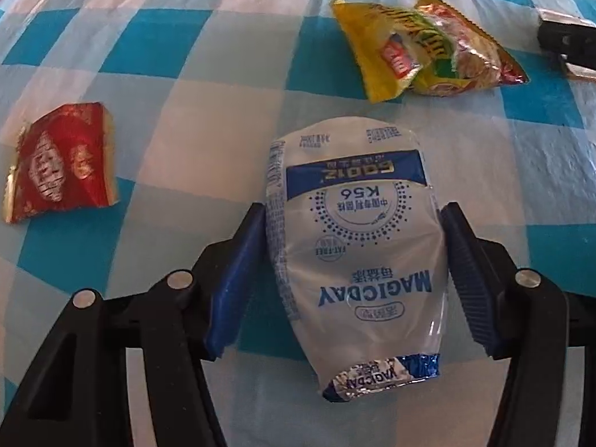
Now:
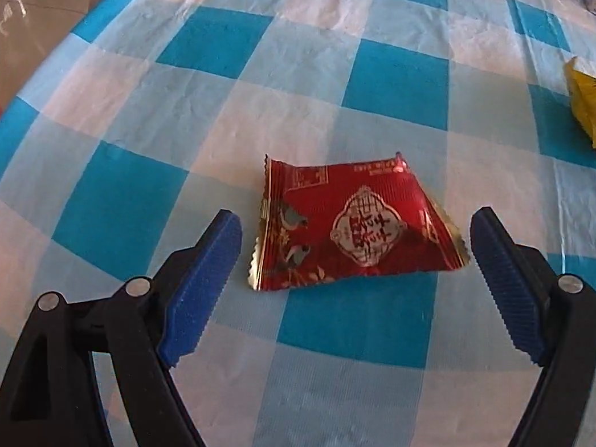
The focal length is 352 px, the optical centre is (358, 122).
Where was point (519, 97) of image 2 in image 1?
[285, 33]
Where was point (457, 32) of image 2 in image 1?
out of view
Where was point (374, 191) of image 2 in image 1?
[47, 135]
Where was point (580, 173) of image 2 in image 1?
[346, 108]
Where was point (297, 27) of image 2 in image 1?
[92, 12]
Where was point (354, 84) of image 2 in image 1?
[113, 51]
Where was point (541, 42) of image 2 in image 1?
out of view
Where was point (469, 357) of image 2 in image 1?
hidden
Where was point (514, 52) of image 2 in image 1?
out of view
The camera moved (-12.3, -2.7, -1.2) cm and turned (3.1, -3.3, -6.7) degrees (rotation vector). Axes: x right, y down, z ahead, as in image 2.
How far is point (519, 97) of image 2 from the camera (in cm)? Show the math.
Same point in image 1: (285, 33)
Lens distortion: too large to triangulate
Depth by eye ≈ 19.9 cm
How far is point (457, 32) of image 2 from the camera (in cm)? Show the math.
Same point in image 1: out of view, so can't triangulate
Depth by eye ≈ 22.8 cm
